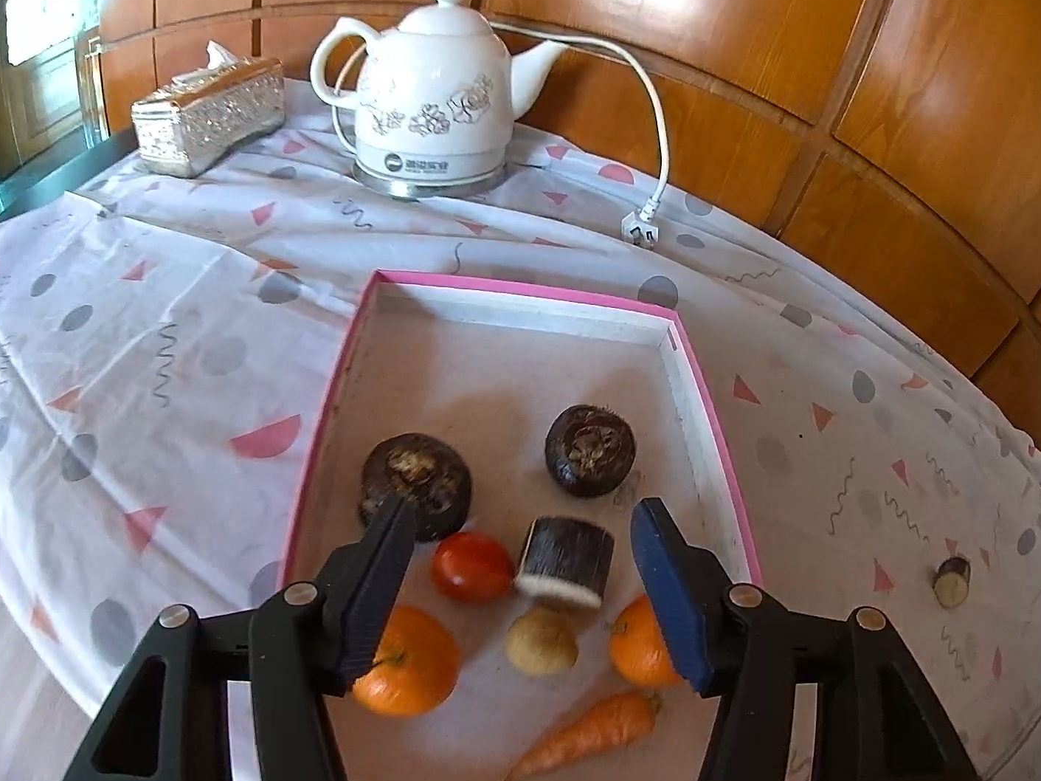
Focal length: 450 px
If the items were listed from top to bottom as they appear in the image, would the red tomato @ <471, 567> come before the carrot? yes
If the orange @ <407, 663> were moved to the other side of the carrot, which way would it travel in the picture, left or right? right
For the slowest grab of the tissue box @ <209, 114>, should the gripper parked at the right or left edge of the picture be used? right
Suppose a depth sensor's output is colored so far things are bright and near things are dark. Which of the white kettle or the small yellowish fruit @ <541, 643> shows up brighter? the white kettle
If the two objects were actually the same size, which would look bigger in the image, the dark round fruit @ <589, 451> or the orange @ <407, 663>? the orange
